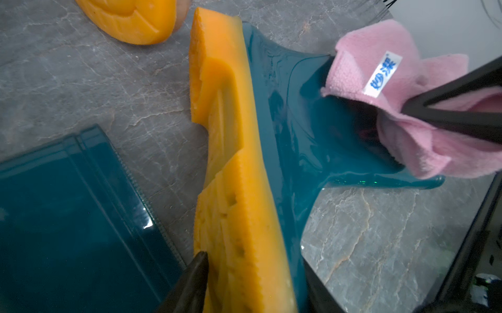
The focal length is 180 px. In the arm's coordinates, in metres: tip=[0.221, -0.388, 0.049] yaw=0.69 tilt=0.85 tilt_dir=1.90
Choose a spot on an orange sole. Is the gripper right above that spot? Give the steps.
Orange sole: pixel (233, 162)
Spot straight below the gripper: (249, 257)
Offset right in the image ≈ -0.019 m
Offset up in the image ≈ 0.040 m
Image right, in the arm's axes = (cos(yaw), sin(yaw)) = (cos(0.69), sin(0.69)) = (0.771, 0.637)
Image up, in the arm's axes = (-sin(yaw), cos(yaw)) = (-0.637, 0.771)
Move = offset right × image right + offset up × image up = -0.019 × (0.771, 0.637) + 0.040 × (-0.637, 0.771) = (-0.040, 0.019) m
New position = tip + move = (0.221, -0.388) + (-0.040, 0.019) = (0.181, -0.369) m
Distance to move = √((-0.040)² + 0.019²) = 0.044 m
Lined up (within 0.02 m)? 0.044 ≥ 0.02, so no
